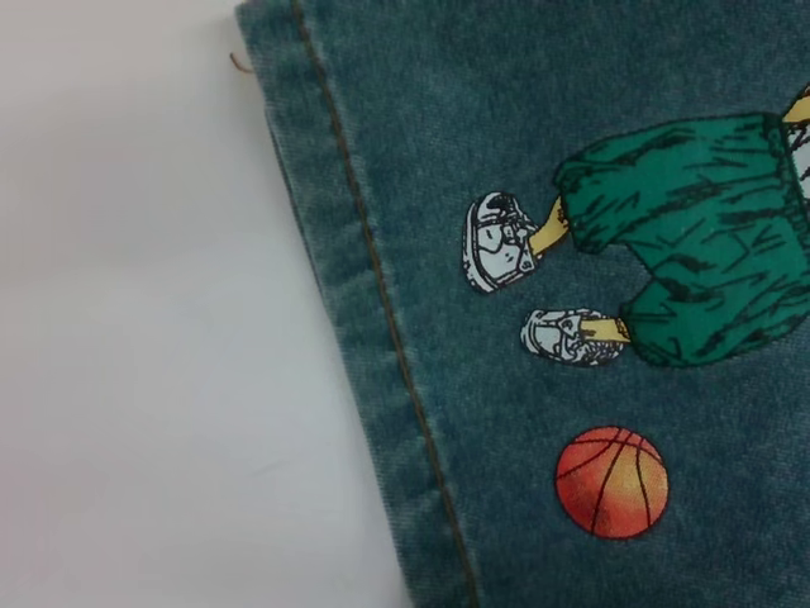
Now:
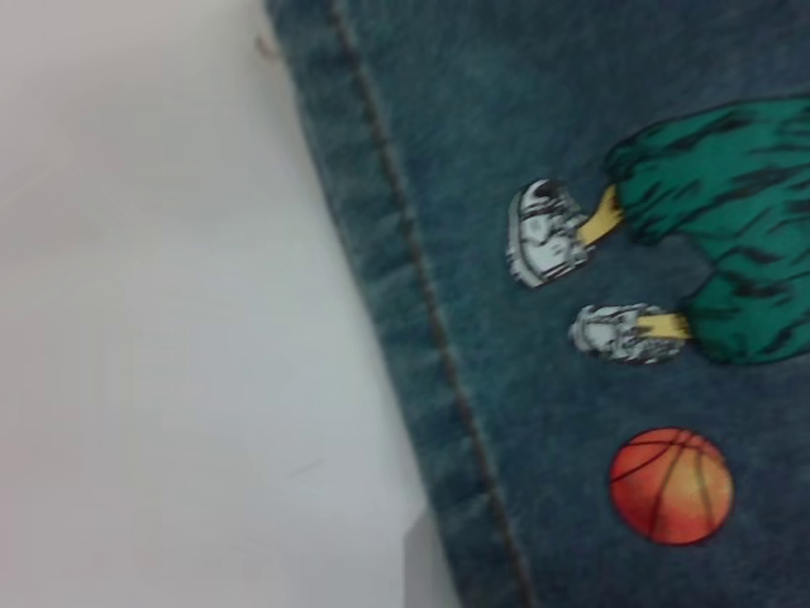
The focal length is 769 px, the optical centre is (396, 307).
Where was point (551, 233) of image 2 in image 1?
[503, 242]
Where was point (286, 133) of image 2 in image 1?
[255, 143]
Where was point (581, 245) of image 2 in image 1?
[531, 253]
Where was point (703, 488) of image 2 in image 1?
[641, 484]
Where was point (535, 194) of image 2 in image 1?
[489, 205]
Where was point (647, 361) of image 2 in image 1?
[590, 363]
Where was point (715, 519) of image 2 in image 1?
[653, 514]
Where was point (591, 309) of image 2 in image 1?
[539, 314]
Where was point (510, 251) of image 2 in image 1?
[466, 258]
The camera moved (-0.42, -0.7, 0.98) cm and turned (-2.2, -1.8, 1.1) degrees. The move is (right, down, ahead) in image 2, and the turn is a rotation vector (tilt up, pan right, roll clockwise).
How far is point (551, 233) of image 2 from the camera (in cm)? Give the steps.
In image 1: (503, 242)
Lens distortion: small
With the camera's turn undone = (503, 242) rotated by (2.2, 1.8, -1.1) degrees = (527, 209)
Shift in x = 527 - 551 = -24 px
Pixels from centre = 527 - 396 = 131 px
Depth = (focal length · move right - pixels from centre · move ahead) / shift = (769 · (-0.42) - 131 · 0.98) / (-24) = (-322.98 - 128.38) / (-24) = -451.36 / (-24) = 18.8 cm
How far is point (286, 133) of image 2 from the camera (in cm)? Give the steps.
In image 1: (255, 143)
Lens distortion: small
With the camera's turn undone = (255, 143) rotated by (2.2, 1.8, -1.1) degrees = (275, 115)
Shift in y = 115 - 133 = -18 px
Pixels from centre = 115 - 307 = -192 px
Depth = (focal length · move down - pixels from centre · move ahead) / shift = (769 · (-0.7) - (-192) · 0.98) / (-18) = (-538.3 - (-188.16)) / (-18) = -350.14 / (-18) = 19.5 cm
